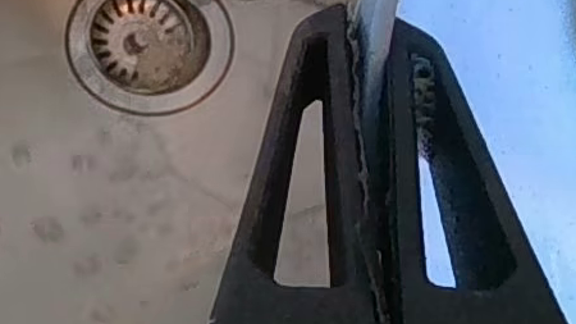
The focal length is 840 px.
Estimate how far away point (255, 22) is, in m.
0.622
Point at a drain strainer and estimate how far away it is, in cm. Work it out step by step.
Location: (150, 28)
Edges: (67, 40), (232, 40)
Apparent size = 232 - 67 = 165 px
Physical size ~ 11.9 cm
Distance = focal length * physical size / apparent size = 840 * 11.9 / 165 = 60.6 cm
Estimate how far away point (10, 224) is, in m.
0.543
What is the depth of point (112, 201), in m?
0.555
